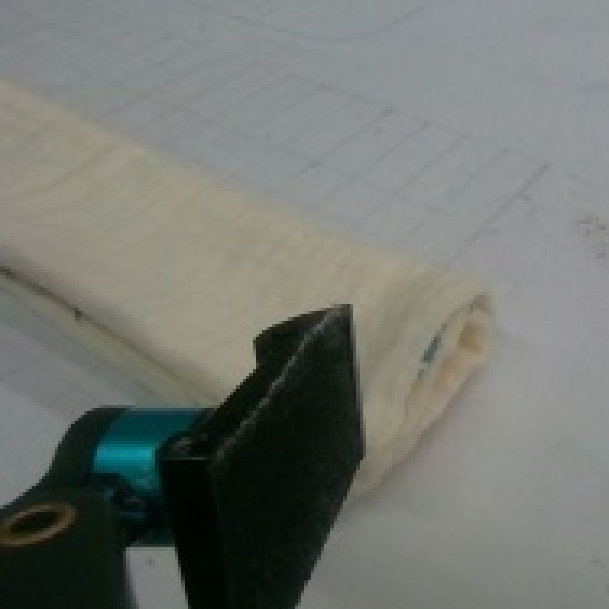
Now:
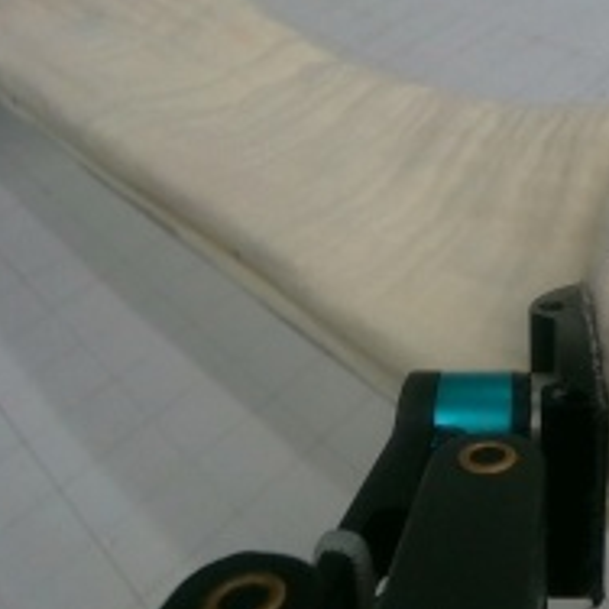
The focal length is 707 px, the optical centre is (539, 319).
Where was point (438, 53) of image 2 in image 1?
[232, 98]
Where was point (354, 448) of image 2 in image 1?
hidden
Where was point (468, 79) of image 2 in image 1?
[259, 119]
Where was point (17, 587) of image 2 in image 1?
out of view
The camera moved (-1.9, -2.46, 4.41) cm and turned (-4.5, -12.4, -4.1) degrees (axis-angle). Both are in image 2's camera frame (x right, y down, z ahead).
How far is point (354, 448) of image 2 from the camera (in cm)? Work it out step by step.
Match in image 1: hidden, so can't triangulate
Depth by eye ≈ 16.5 cm
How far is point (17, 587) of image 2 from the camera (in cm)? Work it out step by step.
Match in image 1: out of view, so can't triangulate
Depth by eye ≈ 15.0 cm
